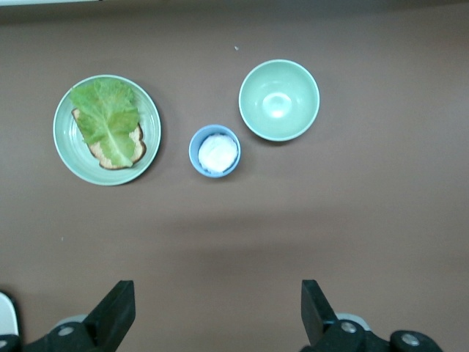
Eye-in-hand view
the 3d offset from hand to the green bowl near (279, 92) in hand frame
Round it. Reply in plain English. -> 3 inches to the right, 7 inches up and 14 inches forward in the gripper frame.
